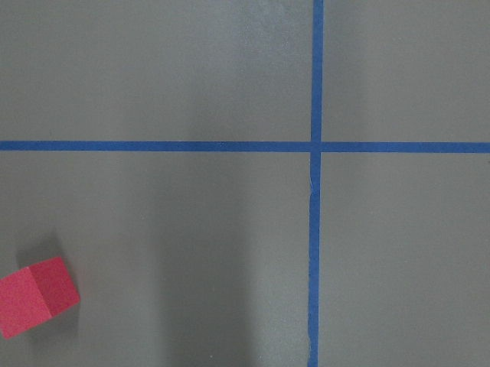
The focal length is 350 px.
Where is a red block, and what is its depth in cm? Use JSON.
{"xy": [40, 290], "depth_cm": 31.1}
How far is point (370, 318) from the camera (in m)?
0.340
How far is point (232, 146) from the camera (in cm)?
34.9
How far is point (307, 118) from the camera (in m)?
0.344
